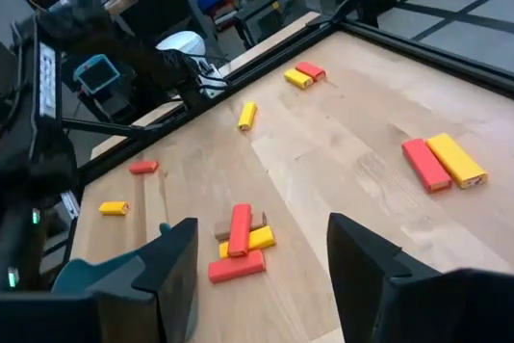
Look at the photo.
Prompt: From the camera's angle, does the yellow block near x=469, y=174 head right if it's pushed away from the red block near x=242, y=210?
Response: yes

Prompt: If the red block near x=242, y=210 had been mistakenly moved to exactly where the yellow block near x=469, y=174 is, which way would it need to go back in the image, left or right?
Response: left

